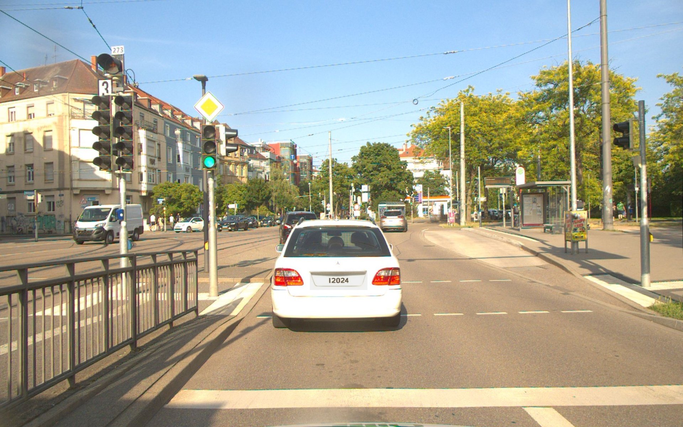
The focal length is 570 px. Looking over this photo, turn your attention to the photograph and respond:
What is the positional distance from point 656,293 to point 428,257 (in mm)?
9876

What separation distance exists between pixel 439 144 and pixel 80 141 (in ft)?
124

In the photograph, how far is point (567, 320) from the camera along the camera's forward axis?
8.34 m

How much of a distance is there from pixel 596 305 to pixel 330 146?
64.1 meters

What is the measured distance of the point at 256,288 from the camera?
12068 mm

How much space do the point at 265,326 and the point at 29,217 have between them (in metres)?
65.1

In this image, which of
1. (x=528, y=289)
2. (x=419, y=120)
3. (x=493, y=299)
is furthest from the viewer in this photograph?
(x=419, y=120)

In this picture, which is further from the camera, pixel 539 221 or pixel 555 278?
pixel 539 221

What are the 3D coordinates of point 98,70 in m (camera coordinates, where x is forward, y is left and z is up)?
(10.78, 4.67, 2.50)

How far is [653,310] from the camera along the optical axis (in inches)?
348

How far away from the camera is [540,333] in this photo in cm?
746

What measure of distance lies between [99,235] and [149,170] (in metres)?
38.9

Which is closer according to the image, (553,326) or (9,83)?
(553,326)

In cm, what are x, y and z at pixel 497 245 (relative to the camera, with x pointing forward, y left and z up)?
(2361, -616, -139)

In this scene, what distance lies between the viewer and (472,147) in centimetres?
5692

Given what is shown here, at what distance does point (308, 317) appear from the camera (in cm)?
680

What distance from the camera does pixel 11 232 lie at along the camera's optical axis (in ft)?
212

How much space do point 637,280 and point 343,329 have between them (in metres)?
7.80

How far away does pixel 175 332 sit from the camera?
7014mm

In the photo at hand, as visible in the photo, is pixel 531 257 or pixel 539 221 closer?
pixel 531 257

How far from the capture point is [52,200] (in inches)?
2454

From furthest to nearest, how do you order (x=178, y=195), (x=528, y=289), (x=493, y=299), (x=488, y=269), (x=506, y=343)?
(x=178, y=195)
(x=488, y=269)
(x=528, y=289)
(x=493, y=299)
(x=506, y=343)

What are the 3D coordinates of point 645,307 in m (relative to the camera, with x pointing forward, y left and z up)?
(9.16, -4.76, -1.48)
